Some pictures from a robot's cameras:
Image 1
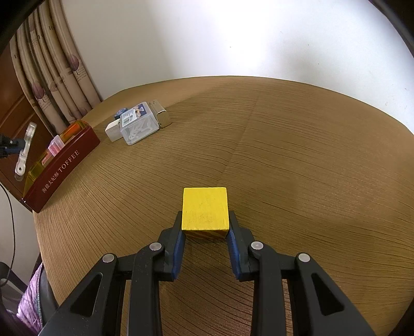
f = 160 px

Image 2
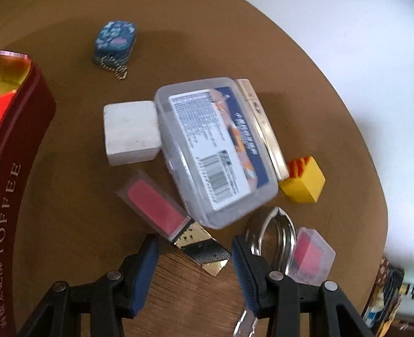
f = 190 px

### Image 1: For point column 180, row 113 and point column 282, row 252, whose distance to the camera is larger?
point column 180, row 113

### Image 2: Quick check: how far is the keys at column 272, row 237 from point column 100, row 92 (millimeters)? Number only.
205

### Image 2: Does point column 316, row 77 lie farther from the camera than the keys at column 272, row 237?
Yes.

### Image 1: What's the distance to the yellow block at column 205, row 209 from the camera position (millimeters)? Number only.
100

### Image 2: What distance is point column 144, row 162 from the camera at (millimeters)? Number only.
133

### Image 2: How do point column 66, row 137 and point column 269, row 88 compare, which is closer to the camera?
point column 66, row 137

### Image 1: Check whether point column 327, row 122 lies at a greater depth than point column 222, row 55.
No.

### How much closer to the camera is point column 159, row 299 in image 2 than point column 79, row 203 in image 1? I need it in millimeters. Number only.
47

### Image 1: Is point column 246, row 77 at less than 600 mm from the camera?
Yes.

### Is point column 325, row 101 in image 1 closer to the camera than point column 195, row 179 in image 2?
No.

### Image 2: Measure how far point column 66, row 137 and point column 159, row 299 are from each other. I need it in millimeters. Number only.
147

